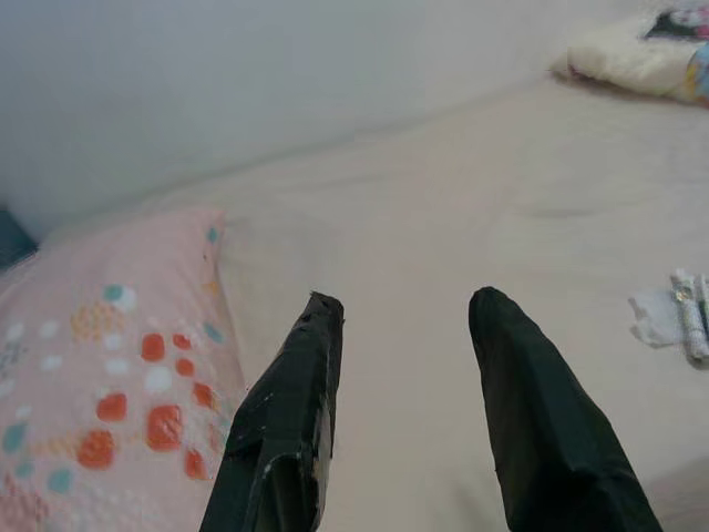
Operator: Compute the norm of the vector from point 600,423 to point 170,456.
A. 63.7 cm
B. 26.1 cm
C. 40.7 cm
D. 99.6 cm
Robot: C. 40.7 cm
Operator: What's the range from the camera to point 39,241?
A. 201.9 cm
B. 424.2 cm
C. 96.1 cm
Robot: C. 96.1 cm
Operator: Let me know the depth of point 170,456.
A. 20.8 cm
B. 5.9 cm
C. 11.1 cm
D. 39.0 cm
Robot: D. 39.0 cm
